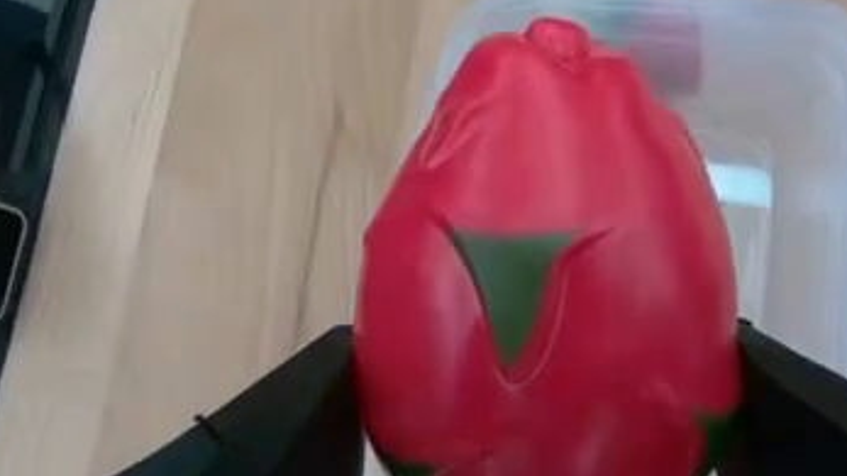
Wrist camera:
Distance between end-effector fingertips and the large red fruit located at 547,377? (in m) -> I'd put it at 0.027 m.
